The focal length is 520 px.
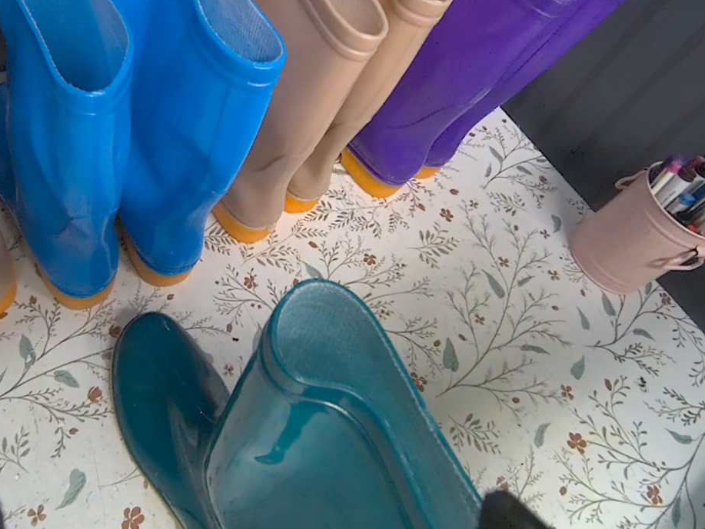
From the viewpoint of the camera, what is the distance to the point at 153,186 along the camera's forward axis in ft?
1.23

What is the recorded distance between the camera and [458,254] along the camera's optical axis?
24.60 inches

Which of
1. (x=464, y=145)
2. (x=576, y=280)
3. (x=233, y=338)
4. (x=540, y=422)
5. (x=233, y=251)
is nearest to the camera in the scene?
(x=233, y=338)

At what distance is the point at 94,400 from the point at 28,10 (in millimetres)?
288

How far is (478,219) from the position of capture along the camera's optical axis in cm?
66.5

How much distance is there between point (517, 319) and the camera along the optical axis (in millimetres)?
611

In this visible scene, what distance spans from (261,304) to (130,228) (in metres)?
0.14

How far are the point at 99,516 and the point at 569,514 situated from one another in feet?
1.32

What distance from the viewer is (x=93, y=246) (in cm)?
35.0

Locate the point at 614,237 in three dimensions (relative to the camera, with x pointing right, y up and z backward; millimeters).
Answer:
(277, 31, -648)

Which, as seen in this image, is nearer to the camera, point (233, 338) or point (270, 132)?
point (270, 132)

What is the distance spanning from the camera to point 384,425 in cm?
19.3

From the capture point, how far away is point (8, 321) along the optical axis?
1.269 feet

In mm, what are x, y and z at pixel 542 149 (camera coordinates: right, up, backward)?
(271, 164, -845)

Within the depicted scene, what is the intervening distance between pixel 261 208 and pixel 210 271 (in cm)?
7.7

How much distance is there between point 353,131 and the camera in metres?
0.46

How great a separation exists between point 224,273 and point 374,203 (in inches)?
8.05

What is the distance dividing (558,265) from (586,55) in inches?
10.95

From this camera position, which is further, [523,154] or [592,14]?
[523,154]

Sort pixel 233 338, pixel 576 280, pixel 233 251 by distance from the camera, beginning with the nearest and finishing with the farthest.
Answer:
pixel 233 338 → pixel 233 251 → pixel 576 280

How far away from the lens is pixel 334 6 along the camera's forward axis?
31.3 centimetres

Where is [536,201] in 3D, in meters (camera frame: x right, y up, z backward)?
(0.221, 0.077, -0.718)

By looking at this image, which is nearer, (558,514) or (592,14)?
(592,14)
